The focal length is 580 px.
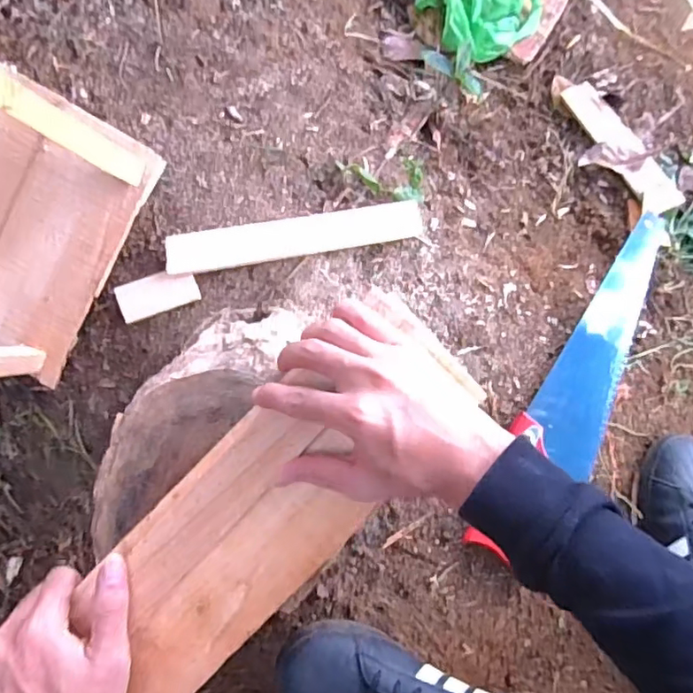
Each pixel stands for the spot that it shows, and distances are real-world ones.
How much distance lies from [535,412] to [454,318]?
0.125 m

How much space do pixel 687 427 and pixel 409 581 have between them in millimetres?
369

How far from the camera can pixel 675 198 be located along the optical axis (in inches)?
27.12

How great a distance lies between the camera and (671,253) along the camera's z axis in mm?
676

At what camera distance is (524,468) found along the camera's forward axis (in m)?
0.328

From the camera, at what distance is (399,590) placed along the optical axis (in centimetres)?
54.3

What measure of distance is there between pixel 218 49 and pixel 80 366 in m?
0.354

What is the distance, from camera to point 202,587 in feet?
1.331

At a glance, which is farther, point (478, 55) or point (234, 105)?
point (478, 55)

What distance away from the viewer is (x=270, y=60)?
641 mm

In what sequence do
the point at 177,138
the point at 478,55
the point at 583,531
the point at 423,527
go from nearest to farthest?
the point at 583,531 < the point at 423,527 < the point at 177,138 < the point at 478,55

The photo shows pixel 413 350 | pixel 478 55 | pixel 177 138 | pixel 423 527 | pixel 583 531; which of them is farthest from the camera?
pixel 478 55

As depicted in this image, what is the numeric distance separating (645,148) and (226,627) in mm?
726

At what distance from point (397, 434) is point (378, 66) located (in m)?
0.556

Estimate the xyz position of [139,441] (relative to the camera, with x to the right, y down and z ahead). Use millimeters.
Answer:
(-141, 66, 420)

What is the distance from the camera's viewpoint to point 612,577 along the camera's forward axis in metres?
0.299

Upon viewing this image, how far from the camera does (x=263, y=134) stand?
620 millimetres

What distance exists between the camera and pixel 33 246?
22.93 inches

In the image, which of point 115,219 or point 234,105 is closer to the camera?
point 115,219

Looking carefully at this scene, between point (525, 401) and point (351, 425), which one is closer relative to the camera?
point (351, 425)

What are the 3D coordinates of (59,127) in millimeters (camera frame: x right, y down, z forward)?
(-210, -162, 459)

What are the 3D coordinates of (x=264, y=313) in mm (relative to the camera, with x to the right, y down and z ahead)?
(-65, -26, 485)

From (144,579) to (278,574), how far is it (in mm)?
88
